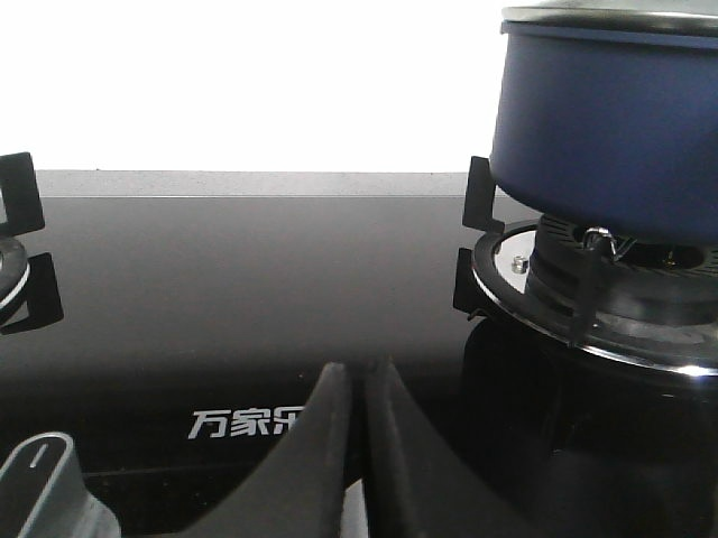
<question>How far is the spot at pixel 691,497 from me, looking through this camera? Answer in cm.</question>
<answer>19.6 centimeters.</answer>
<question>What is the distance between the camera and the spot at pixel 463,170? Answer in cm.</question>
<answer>57.2 centimeters.</answer>
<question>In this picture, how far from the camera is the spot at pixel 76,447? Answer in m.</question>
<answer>0.206 meters.</answer>
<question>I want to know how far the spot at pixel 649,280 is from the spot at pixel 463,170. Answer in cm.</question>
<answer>31.6 centimeters.</answer>
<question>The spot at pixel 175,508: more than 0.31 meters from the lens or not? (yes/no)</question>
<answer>No.</answer>
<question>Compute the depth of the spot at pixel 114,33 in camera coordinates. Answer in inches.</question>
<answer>19.0 inches.</answer>
